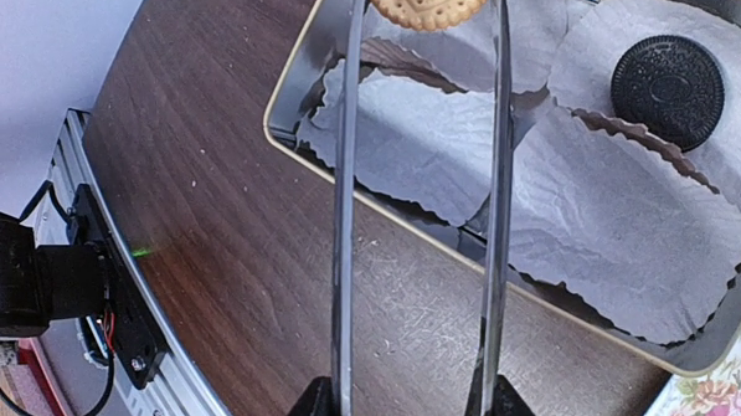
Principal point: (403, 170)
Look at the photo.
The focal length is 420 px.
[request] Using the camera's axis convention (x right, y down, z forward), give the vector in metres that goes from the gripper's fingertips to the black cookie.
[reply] 0.097, -0.085, 0.042
